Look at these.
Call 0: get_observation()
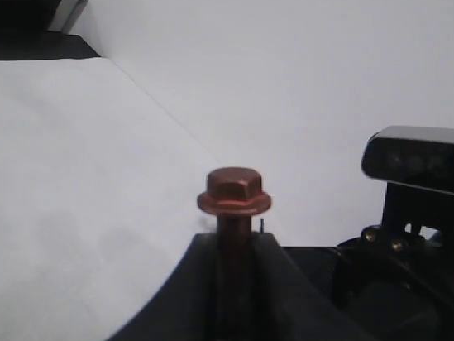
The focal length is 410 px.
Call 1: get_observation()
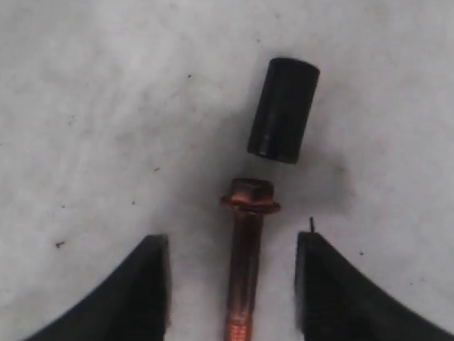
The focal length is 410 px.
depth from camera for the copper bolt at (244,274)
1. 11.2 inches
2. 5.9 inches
2. 5.9 inches

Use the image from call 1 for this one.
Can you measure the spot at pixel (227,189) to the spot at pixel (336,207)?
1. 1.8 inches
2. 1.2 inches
1. 1.8 inches

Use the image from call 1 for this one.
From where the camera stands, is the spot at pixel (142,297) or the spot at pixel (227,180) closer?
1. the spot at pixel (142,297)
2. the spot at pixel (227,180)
1. the spot at pixel (142,297)

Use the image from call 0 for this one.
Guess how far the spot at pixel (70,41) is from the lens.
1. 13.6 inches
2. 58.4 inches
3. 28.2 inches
3. 28.2 inches

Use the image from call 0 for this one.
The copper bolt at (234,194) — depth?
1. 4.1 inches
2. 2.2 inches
1. 4.1 inches

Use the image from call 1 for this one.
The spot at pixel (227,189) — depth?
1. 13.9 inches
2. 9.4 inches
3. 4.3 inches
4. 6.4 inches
4. 6.4 inches

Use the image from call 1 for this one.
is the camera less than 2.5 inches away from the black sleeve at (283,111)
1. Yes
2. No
2. No

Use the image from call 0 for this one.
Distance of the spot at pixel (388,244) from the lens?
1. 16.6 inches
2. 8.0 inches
2. 8.0 inches

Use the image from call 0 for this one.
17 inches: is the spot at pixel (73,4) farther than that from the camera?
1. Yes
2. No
1. Yes

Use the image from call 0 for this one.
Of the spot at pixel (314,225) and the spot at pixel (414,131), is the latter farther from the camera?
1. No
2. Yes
1. No

